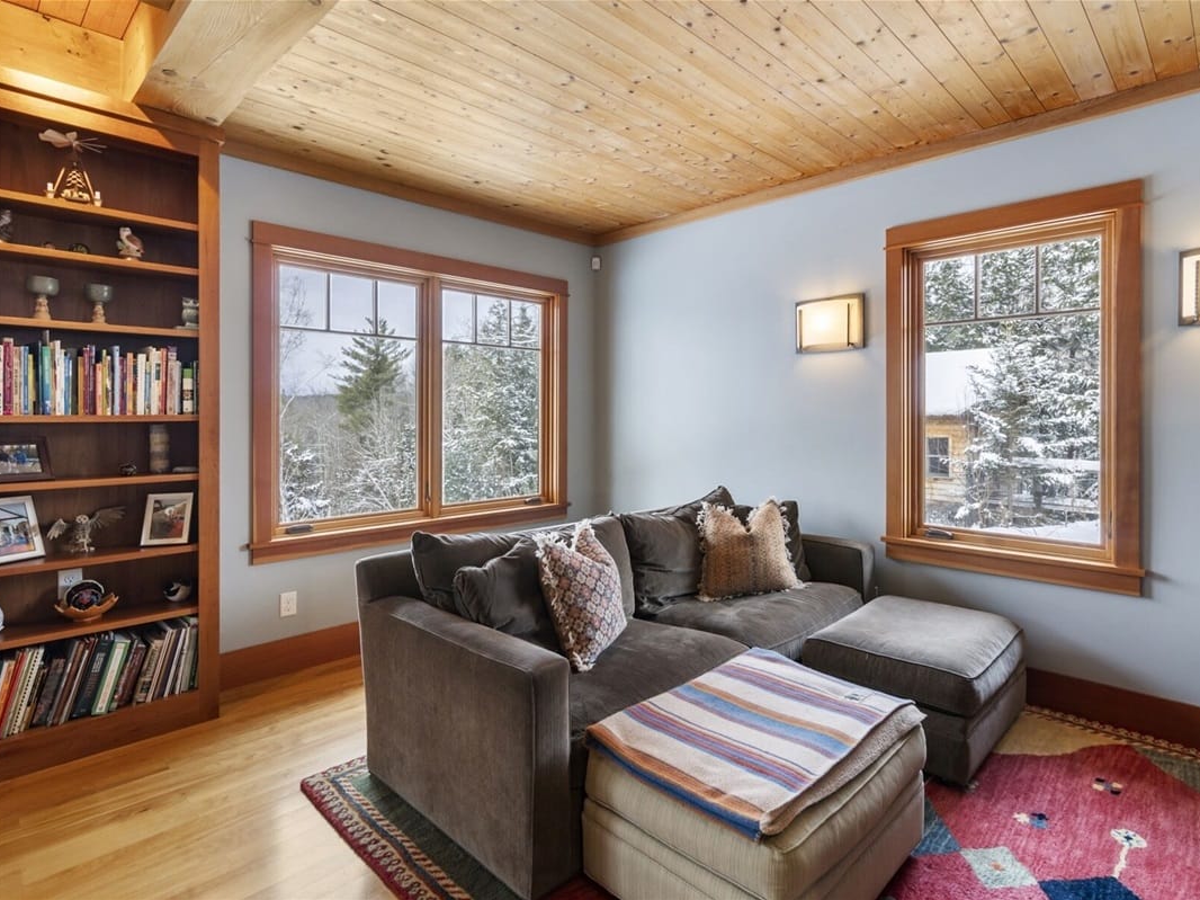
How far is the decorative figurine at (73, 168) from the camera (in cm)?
255.9
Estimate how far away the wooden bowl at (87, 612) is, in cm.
256.6
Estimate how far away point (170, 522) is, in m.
2.785
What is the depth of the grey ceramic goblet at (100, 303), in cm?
266.2
